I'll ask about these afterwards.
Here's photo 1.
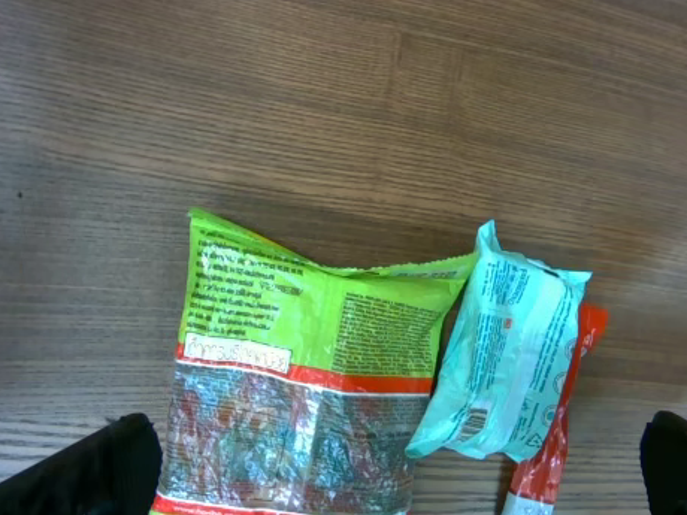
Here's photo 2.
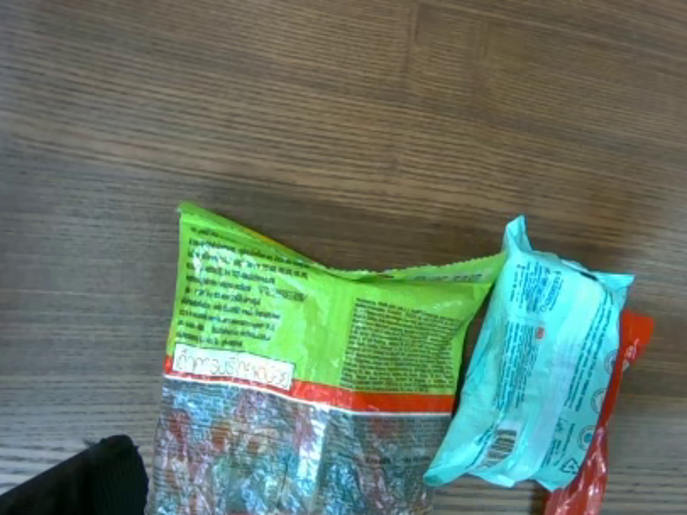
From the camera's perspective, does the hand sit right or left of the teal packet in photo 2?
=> left
